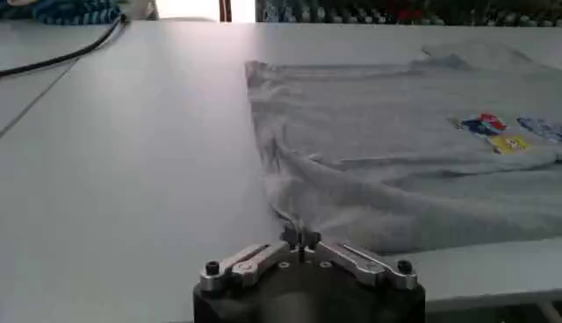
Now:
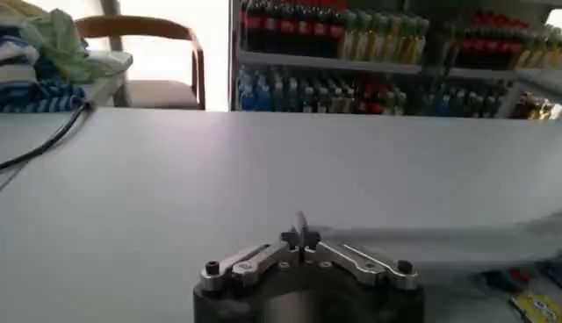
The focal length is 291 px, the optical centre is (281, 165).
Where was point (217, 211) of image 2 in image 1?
[236, 92]
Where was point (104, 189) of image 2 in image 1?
[141, 76]
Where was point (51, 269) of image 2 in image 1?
[106, 122]
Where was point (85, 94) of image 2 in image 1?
[120, 10]
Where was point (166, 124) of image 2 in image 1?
[192, 32]
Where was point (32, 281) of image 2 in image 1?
[94, 127]
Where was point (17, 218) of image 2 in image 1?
[78, 92]
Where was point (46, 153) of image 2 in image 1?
[91, 53]
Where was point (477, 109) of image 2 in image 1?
hidden
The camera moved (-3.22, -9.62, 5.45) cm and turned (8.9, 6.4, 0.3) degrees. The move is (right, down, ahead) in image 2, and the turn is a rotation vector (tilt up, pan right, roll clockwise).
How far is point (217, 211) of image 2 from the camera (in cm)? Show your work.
Match in image 1: (236, 92)
Lens distortion: small
Corrected for the turn = (236, 92) rotated by (-8.9, -6.4, -0.3) degrees = (203, 138)
Shift in y = 138 - 211 = -73 px
Pixels from centre = 138 - 165 = -27 px
Depth = (focal length · move down - pixels from centre · move ahead) / shift = (291 · (-9.62) - (-27) · 5.45) / (-73) = (-2799.42 - (-147.15)) / (-73) = -2652.27 / (-73) = 36.3 cm
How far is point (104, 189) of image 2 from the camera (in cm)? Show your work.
Match in image 1: (141, 76)
Lens distortion: small
Corrected for the turn = (141, 76) rotated by (-8.9, -6.4, -0.3) degrees = (104, 121)
Shift in y = 121 - 189 = -68 px
Pixels from centre = 121 - 165 = -44 px
Depth = (focal length · move down - pixels from centre · move ahead) / shift = (291 · (-9.62) - (-44) · 5.45) / (-68) = (-2799.42 - (-239.8)) / (-68) = -2559.62 / (-68) = 37.6 cm
